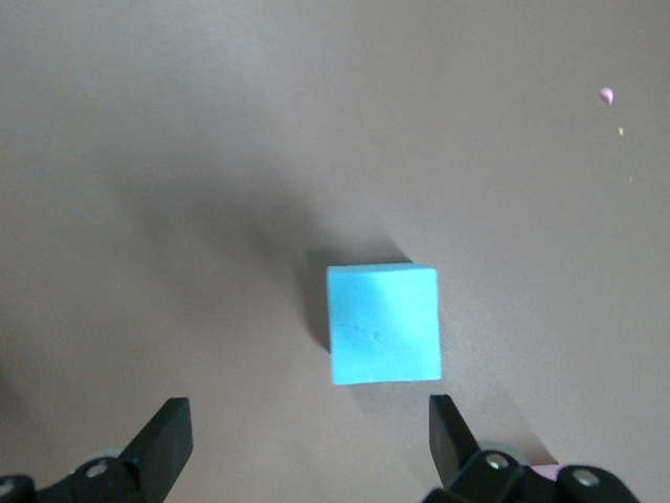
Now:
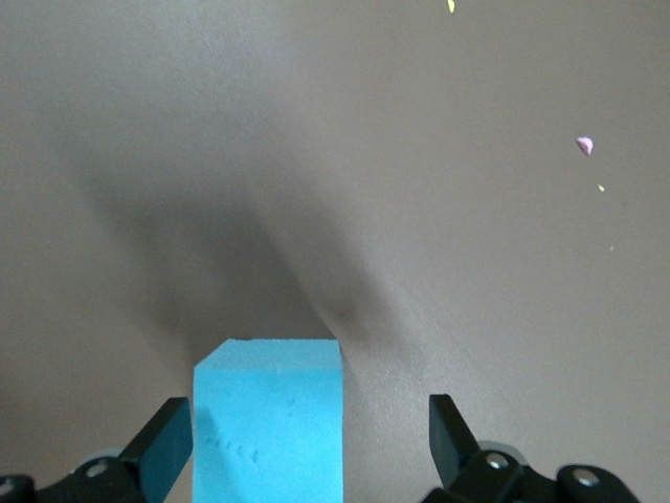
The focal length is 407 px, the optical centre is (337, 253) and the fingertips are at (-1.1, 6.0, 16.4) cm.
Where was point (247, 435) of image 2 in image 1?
[369, 320]
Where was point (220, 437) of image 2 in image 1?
[350, 322]
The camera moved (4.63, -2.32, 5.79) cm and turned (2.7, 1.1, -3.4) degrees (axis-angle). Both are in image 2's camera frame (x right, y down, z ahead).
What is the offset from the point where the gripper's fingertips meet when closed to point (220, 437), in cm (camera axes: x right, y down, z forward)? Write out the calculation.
Same point in image 1: (350, 322)
Lens distortion: small
With the camera's turn undone = (350, 322) rotated by (-2.7, -1.1, 3.4) degrees = (338, 342)
Shift in x = 338 - 220 = 118 px
Pixels from centre = 338 - 337 = 1 px
Depth = (focal length * move right - pixels from centre * move ahead) / shift = (407 * 4.63 - 1 * 5.79) / 118 = (1884.41 - 5.79) / 118 = 1878.62 / 118 = 15.9 cm
Right of the camera = (x - centre x) * depth / focal length = (220 - 337) * 15.9 / 407 = -4.6 cm
Down from the camera = (y - centre y) * depth / focal length = (437 - 253) * 15.9 / 407 = 7.2 cm
Offset = (right, down, depth) - fingertips = (-4.6, 7.2, 15.9) - (-1.1, 6.0, 16.4) = (-3.5, 1.2, -0.5) cm
Between the fingers? maybe
